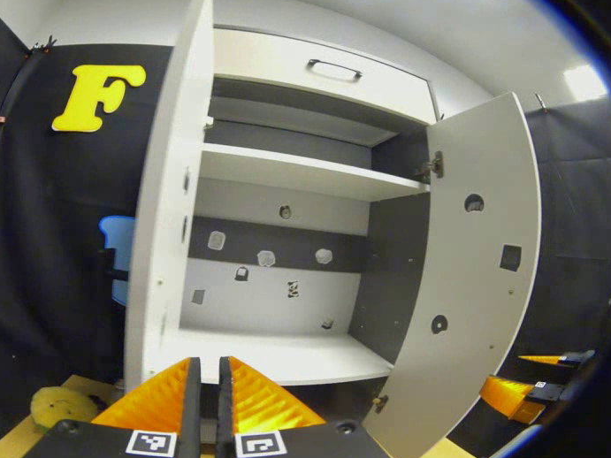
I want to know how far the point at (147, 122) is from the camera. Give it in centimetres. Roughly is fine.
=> 64cm
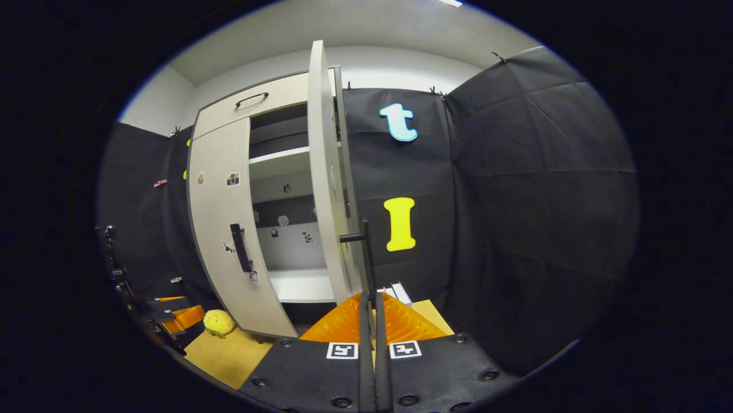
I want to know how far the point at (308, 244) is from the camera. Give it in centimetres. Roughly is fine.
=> 67cm
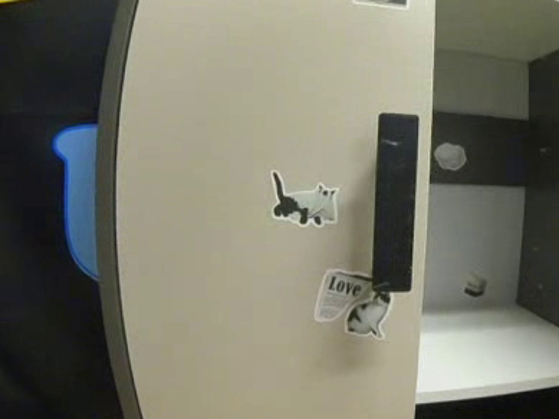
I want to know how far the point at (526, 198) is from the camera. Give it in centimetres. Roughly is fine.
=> 62cm
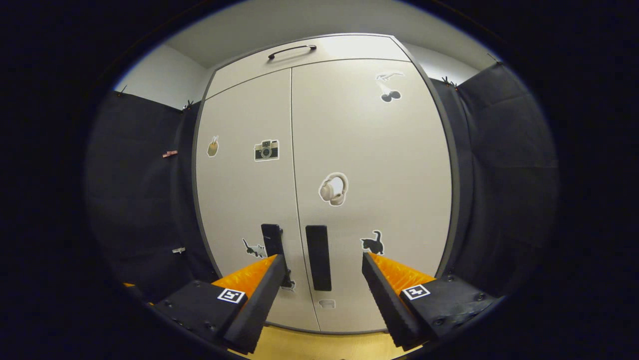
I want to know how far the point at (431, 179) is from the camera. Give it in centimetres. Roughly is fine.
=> 21cm
